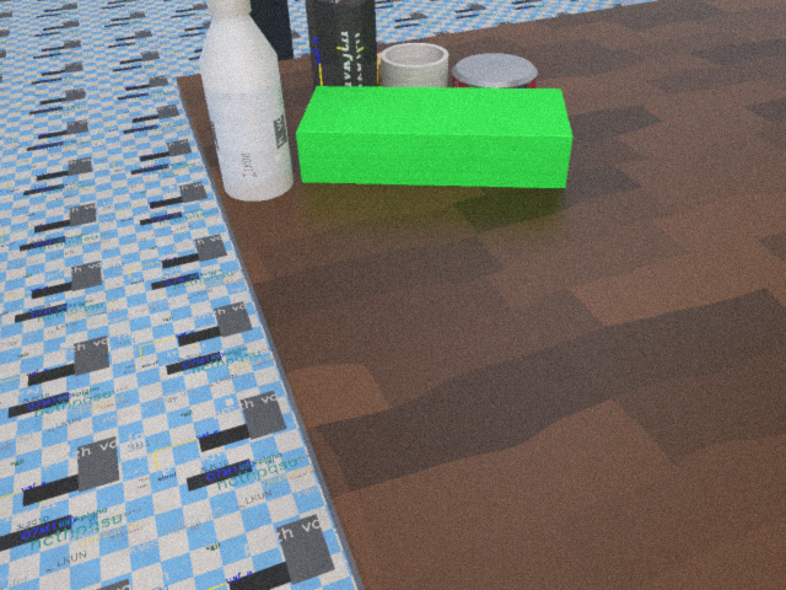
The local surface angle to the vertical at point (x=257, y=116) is 0°.
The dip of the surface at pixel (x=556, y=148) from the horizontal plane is 90°.
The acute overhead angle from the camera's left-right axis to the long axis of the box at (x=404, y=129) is 5°.
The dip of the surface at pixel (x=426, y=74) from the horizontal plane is 89°.
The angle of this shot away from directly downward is 51°.
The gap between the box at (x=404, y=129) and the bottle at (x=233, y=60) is 0.8 cm.
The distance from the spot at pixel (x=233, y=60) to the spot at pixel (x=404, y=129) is 14.1 cm.
